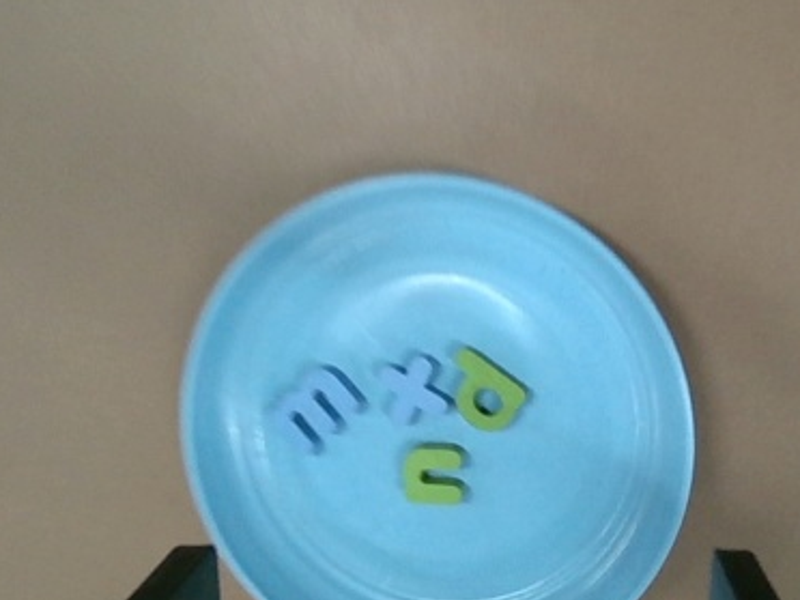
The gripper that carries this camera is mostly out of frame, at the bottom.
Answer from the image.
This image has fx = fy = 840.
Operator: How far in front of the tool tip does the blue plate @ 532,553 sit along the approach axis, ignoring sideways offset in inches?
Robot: 6.6 inches ahead.
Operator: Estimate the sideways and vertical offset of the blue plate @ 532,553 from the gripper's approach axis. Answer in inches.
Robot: Shift 0.6 inches right and 2.5 inches down.
